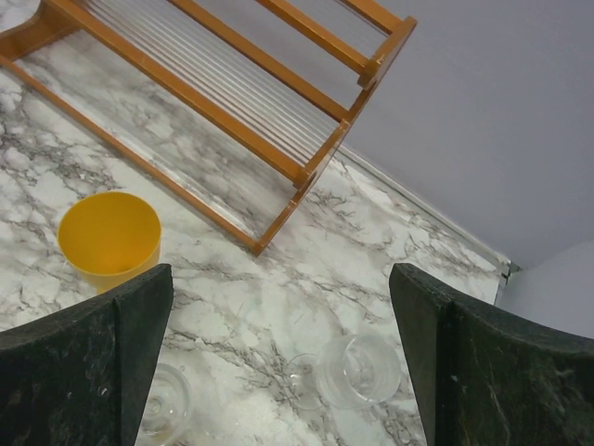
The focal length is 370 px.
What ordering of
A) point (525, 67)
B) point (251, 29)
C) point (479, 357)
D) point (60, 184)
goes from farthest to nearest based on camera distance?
point (251, 29) > point (60, 184) > point (525, 67) > point (479, 357)

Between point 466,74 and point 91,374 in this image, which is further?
point 466,74

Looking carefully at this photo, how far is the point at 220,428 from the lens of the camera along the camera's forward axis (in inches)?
16.57

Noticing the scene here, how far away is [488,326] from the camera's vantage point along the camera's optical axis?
80 mm

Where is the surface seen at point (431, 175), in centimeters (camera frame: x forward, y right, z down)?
(64.6, 23.4, -8.8)

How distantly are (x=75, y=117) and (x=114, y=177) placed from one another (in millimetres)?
106

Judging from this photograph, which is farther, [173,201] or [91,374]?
[173,201]

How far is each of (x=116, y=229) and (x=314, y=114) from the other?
306 mm

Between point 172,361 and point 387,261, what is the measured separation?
35.3cm

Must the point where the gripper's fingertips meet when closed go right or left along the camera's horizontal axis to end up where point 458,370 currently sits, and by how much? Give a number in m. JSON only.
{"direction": "right", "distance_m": 0.047}

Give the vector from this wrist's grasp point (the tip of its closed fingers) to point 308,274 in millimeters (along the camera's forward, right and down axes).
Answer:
(395, 21, 56)

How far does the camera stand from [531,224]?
61.5 centimetres

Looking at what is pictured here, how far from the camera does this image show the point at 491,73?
48.3cm

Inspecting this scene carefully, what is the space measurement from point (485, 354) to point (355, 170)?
0.606m

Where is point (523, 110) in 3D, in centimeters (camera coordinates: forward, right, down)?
(49.4, 30.8, -15.6)

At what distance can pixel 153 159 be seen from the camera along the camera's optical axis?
54.9 centimetres

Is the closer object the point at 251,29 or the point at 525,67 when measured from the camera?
the point at 525,67

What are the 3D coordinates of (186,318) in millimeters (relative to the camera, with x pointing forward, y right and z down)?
(464, -143, 119)

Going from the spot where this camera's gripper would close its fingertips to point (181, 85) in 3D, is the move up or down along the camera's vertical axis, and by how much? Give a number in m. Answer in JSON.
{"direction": "up", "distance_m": 0.182}

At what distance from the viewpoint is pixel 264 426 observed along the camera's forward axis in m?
0.436

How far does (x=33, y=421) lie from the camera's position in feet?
0.227

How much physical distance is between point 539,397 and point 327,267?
0.498 metres

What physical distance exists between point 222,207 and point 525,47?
0.450 metres

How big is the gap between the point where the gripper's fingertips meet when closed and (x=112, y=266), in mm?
326

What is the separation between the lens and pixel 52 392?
0.074 metres

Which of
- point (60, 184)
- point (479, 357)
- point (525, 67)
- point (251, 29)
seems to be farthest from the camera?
point (251, 29)

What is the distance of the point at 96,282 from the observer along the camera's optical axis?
0.321m
